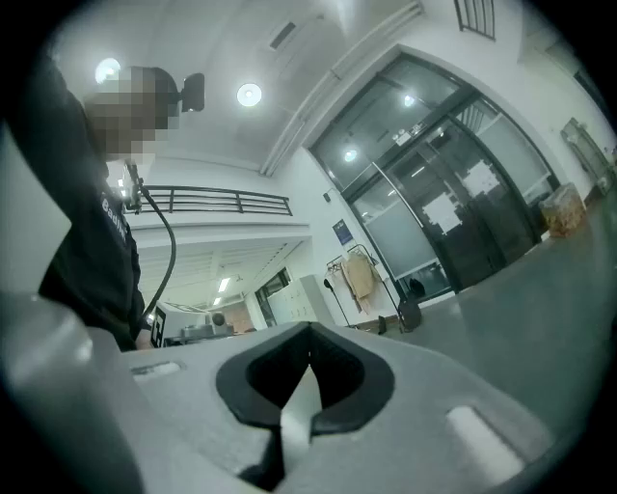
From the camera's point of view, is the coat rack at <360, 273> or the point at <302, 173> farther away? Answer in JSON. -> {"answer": "point at <302, 173>"}
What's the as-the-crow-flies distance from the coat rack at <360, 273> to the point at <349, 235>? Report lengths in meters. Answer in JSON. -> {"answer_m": 0.73}
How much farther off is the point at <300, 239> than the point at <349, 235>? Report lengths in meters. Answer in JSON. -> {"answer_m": 0.57}
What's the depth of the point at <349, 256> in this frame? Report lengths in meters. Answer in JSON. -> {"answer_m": 2.43}
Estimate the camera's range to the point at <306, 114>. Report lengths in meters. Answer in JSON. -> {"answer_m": 2.57}
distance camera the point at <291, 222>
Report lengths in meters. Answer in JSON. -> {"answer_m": 2.98}
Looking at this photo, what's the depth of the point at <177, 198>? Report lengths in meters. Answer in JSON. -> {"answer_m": 1.93}
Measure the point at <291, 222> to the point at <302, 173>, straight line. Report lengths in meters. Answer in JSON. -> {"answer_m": 1.27}
